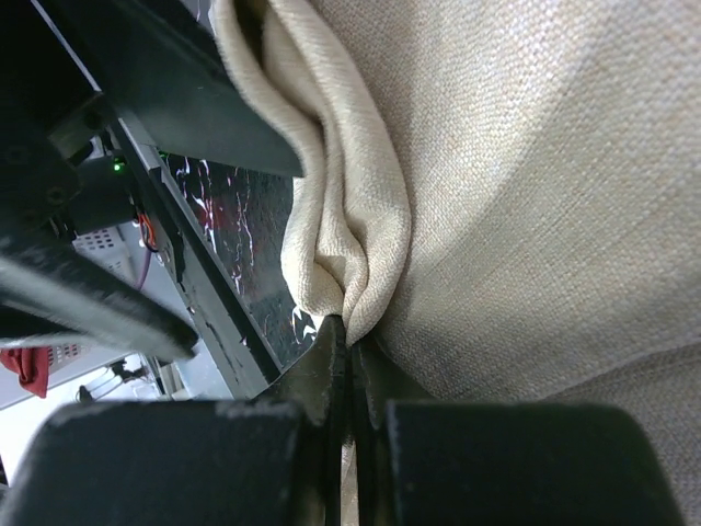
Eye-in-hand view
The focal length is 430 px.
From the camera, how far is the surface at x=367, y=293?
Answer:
11.4 cm.
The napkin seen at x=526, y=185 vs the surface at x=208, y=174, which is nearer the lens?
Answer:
The napkin seen at x=526, y=185.
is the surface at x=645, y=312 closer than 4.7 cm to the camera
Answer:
No.
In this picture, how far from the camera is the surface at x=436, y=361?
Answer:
11.4 cm.
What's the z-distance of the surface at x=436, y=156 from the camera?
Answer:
9.4 cm.
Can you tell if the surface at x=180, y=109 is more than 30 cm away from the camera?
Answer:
No.
